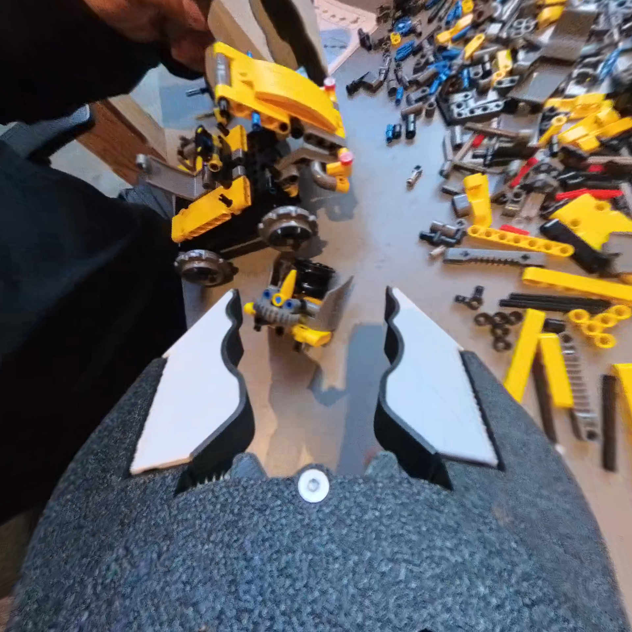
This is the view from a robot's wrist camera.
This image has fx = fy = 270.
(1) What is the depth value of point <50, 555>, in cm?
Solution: 5 centimeters
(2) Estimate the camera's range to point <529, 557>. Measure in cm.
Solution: 4 centimeters
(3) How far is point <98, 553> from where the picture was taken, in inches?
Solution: 2 inches
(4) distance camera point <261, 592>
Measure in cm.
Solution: 4 centimeters
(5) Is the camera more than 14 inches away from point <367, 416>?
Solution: No
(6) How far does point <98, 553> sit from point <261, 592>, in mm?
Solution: 30 millimeters
